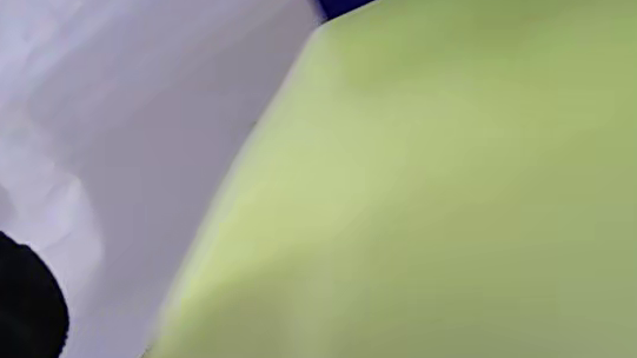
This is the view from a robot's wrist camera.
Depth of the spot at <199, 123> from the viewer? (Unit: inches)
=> 24.5
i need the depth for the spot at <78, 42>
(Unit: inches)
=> 22.2
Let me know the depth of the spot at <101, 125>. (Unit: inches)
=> 23.7
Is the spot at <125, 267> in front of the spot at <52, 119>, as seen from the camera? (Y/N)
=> N.
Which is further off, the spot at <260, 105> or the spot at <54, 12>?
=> spot at <260, 105>
